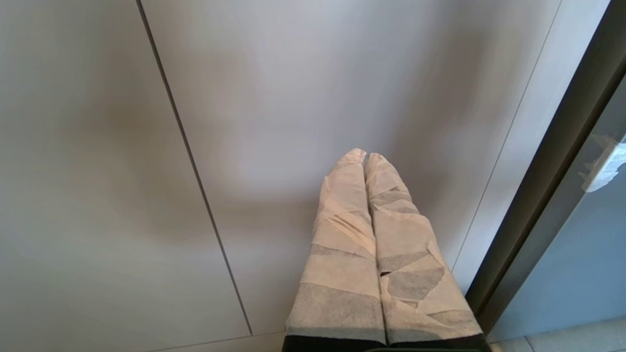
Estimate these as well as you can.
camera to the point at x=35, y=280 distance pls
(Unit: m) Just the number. 0.615
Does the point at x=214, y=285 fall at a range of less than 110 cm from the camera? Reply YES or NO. YES.
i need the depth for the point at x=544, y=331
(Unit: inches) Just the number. 38.5
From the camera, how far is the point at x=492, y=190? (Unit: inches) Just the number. 25.8
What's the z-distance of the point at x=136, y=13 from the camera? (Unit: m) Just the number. 0.373
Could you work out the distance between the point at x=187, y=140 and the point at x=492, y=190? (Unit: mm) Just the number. 503
